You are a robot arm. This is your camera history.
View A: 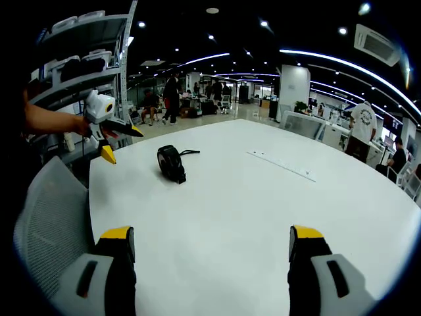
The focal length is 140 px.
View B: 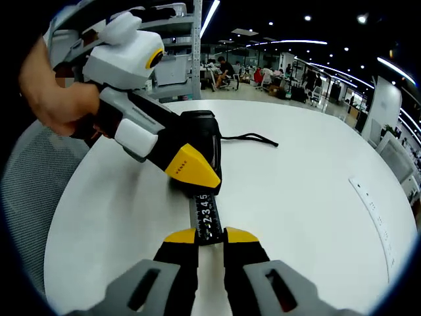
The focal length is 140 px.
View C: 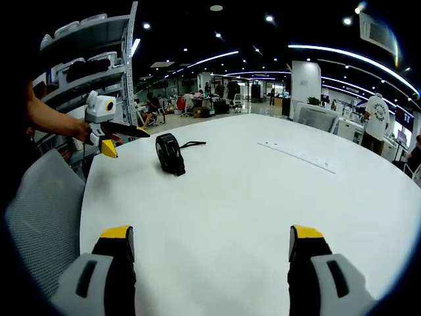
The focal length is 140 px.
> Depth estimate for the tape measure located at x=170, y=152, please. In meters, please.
0.314 metres.
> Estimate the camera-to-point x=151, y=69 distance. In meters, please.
4.711 metres.
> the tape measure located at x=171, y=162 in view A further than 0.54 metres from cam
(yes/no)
No.
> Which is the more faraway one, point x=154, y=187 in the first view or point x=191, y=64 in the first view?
Point x=191, y=64 in the first view.
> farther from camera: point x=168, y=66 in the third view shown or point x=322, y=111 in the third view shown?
Point x=168, y=66 in the third view shown.
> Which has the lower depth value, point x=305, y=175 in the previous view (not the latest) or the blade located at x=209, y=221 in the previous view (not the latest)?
The blade located at x=209, y=221 in the previous view (not the latest).
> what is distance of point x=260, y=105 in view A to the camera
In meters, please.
5.378 metres.
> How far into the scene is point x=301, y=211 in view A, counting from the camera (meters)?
0.275 metres.
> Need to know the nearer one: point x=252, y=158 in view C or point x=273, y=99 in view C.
Point x=252, y=158 in view C.
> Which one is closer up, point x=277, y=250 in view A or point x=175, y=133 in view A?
Point x=277, y=250 in view A.
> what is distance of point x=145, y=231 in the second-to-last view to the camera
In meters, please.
0.127 metres.
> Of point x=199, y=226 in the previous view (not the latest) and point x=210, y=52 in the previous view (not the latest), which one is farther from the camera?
Point x=210, y=52 in the previous view (not the latest).
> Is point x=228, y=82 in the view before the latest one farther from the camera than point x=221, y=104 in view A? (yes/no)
No.
